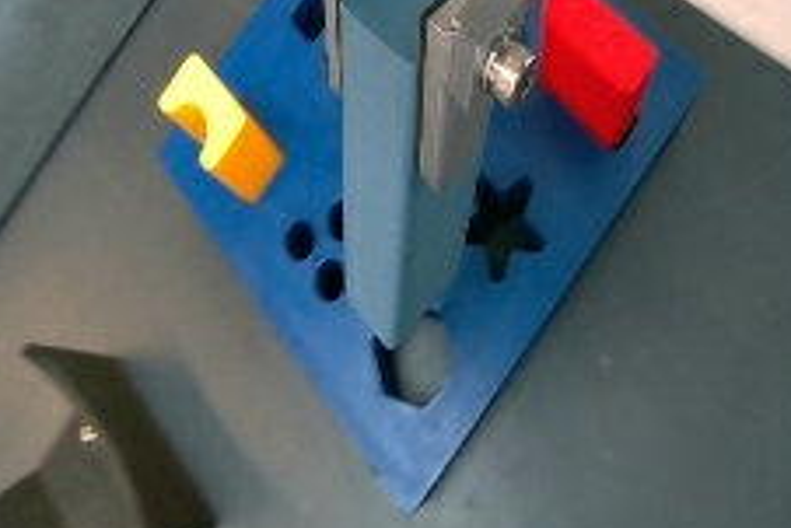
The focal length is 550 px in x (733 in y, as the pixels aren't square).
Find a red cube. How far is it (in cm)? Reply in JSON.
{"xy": [596, 61], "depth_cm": 24.1}
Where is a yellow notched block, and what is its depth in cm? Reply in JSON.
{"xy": [236, 148], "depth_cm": 28.6}
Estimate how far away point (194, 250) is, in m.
0.387
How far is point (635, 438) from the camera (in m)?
0.297
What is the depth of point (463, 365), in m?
0.278
